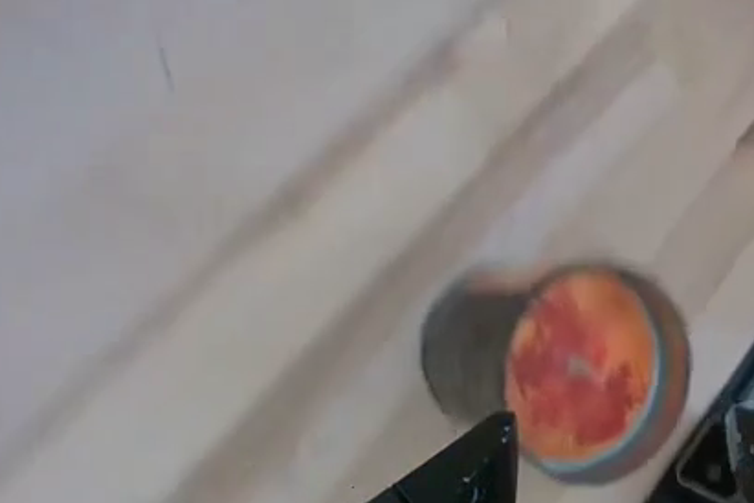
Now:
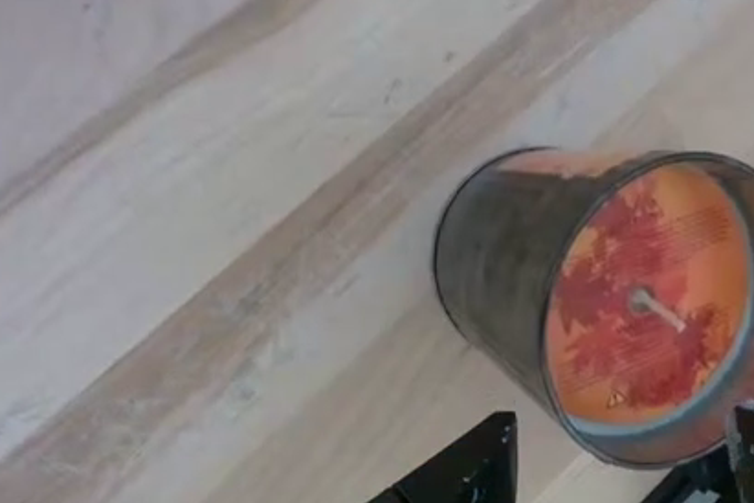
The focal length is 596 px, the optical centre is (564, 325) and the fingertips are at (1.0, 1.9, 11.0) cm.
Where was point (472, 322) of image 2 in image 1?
[456, 401]
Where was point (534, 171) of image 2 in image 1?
[489, 286]
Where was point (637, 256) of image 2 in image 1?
[567, 335]
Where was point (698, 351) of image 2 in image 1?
[624, 397]
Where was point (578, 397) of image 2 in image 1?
[540, 442]
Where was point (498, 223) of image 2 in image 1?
[466, 326]
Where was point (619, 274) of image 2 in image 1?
[555, 349]
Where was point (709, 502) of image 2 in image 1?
out of view
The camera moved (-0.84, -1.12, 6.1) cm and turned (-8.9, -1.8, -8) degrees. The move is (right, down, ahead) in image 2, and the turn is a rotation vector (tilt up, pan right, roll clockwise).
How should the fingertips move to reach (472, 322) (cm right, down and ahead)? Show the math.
Match in image 1: (456, 401)
Lens distortion: small
Without the rotation = (456, 401) rotated by (8.9, 1.8, 8) degrees = (473, 294)
Parallax in y = 294 - 322 = -28 px
Pixels from centre = 294 - 325 = -31 px
Depth = (focal length × move down - pixels from centre × move ahead) / parallax = (596 × (-1.12) - (-31) × 6.1) / (-28) = (-667.52 - (-189.1)) / (-28) = -478.42 / (-28) = 17.1 cm
Right of the camera = (x - centre x) × depth / focal length = (472 - 564) × 17.1 / 596 = -2.6 cm
Down from the camera = (y - centre y) × depth / focal length = (322 - 325) × 17.1 / 596 = -0.1 cm
From the fingertips = (right, down, depth) - fingertips = (-2.6, -0.1, 17.1) - (1.0, 1.9, 11.0) = (-3.6, -2.0, 6.1) cm
Between the fingers? no
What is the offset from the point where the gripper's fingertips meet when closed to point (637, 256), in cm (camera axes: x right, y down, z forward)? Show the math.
Match in image 1: (567, 335)
Lens distortion: small
Without the rotation = (567, 335) rotated by (8.9, 1.8, 8) degrees = (591, 244)
Parallax in x = 591 - 637 = -46 px
Pixels from centre = 591 - 564 = 27 px
Depth = (focal length × move right - pixels from centre × move ahead) / parallax = (596 × (-0.84) - 27 × 6.1) / (-46) = (-500.64 - 164.7) / (-46) = -665.34 / (-46) = 14.5 cm
Right of the camera = (x - centre x) × depth / focal length = (637 - 564) × 14.5 / 596 = 1.8 cm
Down from the camera = (y - centre y) × depth / focal length = (256 - 325) × 14.5 / 596 = -1.7 cm
From the fingertips = (right, down, depth) - fingertips = (1.8, -1.7, 14.5) - (1.0, 1.9, 11.0) = (0.8, -3.6, 3.5) cm
Between the fingers? no
